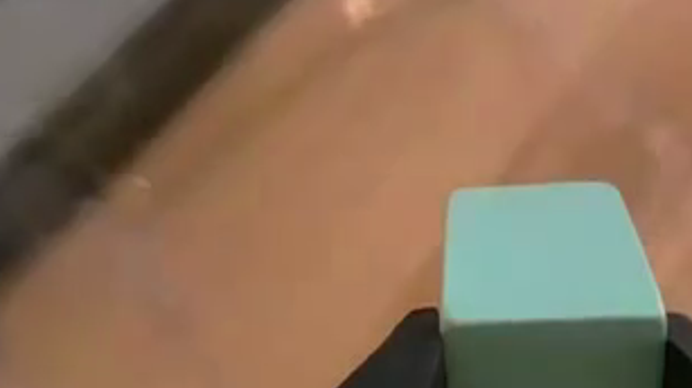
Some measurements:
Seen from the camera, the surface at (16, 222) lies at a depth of 23.5 centimetres.
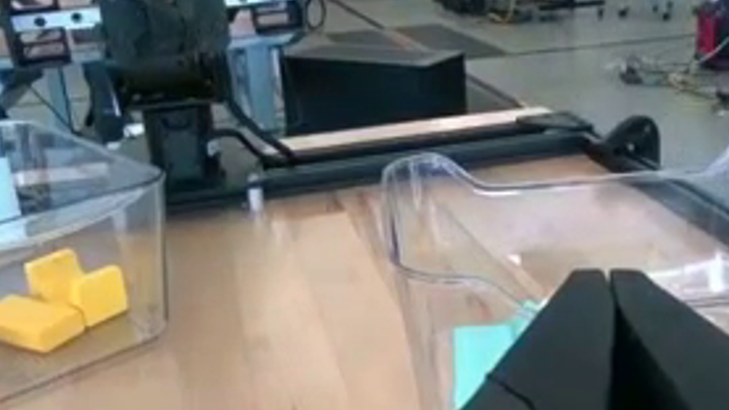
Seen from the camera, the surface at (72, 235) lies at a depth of 47.1 centimetres.
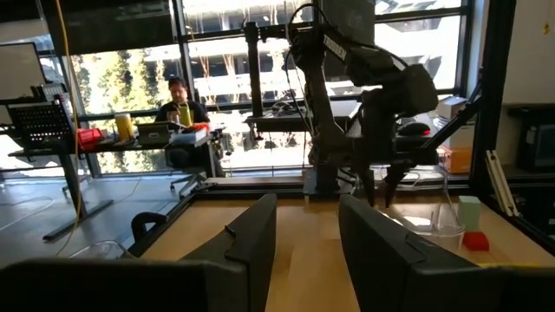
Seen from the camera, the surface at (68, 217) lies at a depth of 279.7 centimetres.
